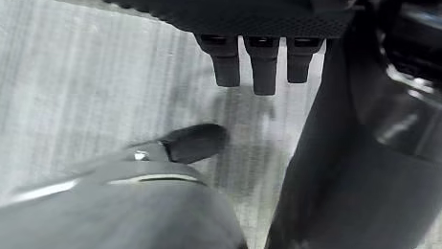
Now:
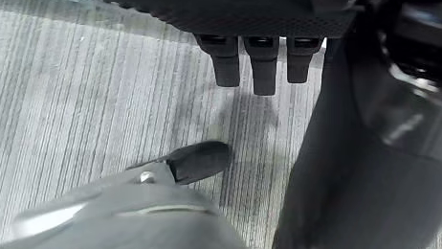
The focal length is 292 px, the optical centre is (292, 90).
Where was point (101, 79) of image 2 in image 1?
[95, 61]
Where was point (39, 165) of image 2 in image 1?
[33, 145]
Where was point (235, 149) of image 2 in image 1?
[230, 132]
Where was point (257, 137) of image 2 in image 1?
[253, 120]
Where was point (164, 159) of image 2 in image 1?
[159, 140]
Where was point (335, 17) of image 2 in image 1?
on the gripper
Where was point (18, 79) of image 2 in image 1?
[11, 60]
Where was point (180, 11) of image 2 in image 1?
on the gripper
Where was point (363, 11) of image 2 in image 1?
on the gripper
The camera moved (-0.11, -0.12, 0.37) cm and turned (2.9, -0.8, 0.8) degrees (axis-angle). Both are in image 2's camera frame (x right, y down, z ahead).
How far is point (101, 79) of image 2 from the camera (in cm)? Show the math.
In image 1: (95, 61)
Lens distortion: small
Corrected for the turn = (95, 61) rotated by (-2.9, 0.8, -0.8) degrees = (101, 79)
Disparity in x = 101 - 101 = 0 px, too small to triangulate
Depth by eye ≈ 55.9 cm
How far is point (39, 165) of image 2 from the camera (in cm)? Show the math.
In image 1: (33, 145)
Lens distortion: small
Corrected for the turn = (33, 145) rotated by (-2.9, 0.8, -0.8) degrees = (38, 163)
Disparity in y = 163 - 165 = -2 px, too small to triangulate
Depth by eye ≈ 51.7 cm
